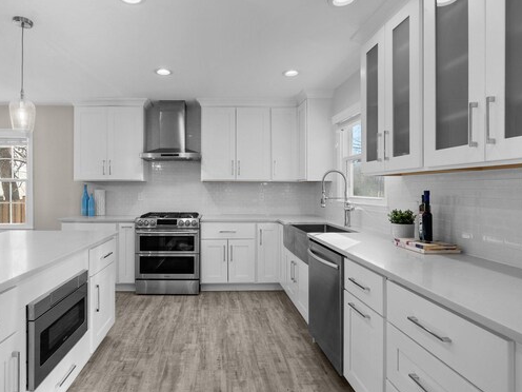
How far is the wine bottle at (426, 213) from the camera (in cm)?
195.1
